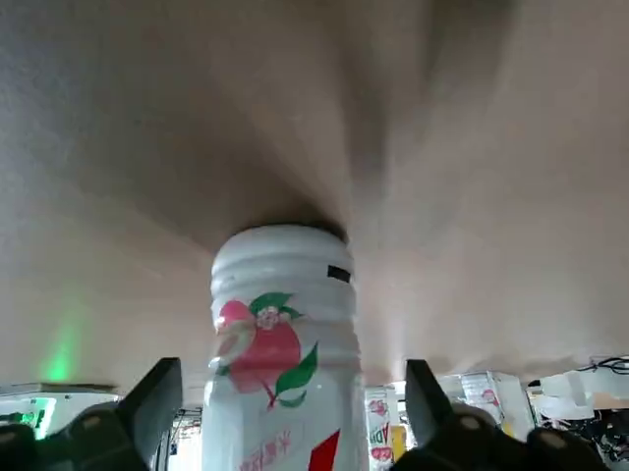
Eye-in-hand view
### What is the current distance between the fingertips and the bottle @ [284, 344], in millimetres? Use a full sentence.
The separation between the fingertips and the bottle @ [284, 344] measures 26mm.

